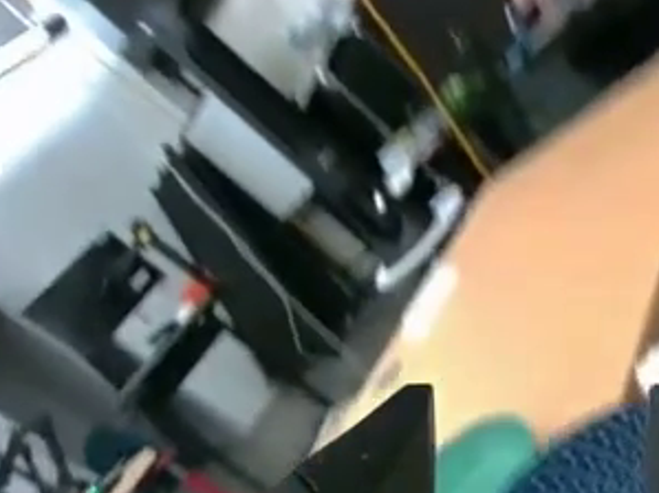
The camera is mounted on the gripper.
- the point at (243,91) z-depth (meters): 2.27
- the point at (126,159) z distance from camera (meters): 4.53
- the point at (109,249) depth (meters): 3.35
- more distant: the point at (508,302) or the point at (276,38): point at (276,38)
